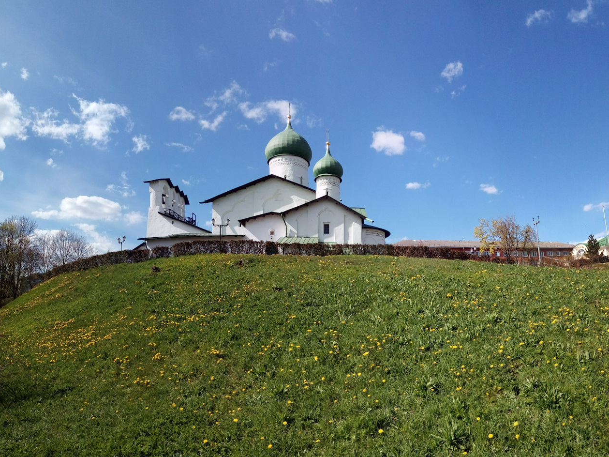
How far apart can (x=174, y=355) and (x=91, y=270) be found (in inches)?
751

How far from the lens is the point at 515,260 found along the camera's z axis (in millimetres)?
32673

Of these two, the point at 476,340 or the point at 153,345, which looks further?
the point at 153,345

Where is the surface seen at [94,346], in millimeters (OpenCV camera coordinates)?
(-5724, 3267, 12663)

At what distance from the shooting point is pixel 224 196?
126 feet

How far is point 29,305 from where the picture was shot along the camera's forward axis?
73.5 feet

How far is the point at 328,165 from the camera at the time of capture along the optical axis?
40.8m

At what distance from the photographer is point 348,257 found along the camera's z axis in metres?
22.7

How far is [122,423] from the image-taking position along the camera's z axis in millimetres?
7976

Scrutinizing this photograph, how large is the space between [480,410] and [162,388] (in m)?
6.31

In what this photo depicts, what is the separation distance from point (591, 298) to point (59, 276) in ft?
97.7

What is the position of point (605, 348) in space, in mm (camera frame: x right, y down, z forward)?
(5455, 2176, 7012)

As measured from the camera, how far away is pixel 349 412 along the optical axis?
6849 millimetres

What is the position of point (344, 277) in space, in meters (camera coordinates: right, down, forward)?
(1.58, 1.89, 16.23)

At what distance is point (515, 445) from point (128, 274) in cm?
2100

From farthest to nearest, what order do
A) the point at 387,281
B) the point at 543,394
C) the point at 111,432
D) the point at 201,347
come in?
the point at 387,281 > the point at 201,347 > the point at 111,432 > the point at 543,394

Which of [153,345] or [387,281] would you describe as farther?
[387,281]

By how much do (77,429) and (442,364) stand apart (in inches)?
260

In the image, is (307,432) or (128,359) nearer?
(307,432)

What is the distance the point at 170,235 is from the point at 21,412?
91.6 feet

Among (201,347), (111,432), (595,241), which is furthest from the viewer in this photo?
(595,241)

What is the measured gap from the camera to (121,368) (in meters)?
10.8

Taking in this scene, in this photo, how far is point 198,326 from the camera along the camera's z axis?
41.1 ft
